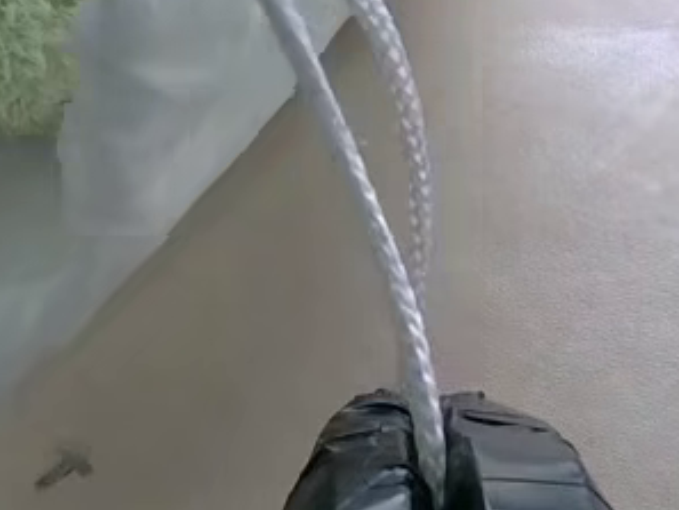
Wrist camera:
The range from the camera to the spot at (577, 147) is 17.7 cm.
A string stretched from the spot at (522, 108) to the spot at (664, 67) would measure 3.3 cm.
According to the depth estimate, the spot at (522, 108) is 18.6 cm from the camera.
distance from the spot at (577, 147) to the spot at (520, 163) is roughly 1.2 cm
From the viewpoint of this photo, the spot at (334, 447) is 7.7 cm away.
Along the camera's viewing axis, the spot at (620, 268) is 15.6 cm out.
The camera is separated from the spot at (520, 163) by 17.5 cm.
